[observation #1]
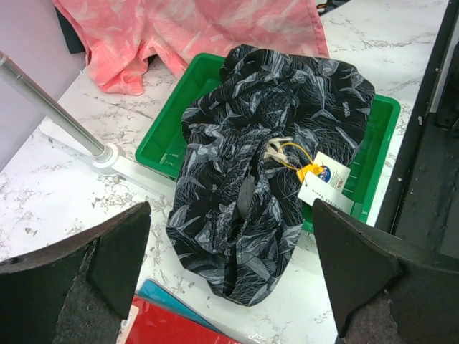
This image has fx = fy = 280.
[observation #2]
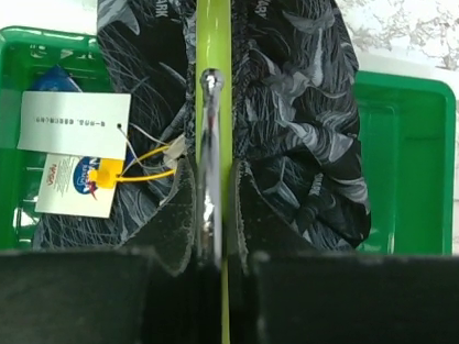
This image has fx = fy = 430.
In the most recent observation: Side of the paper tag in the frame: left.
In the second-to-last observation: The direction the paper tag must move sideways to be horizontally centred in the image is left.
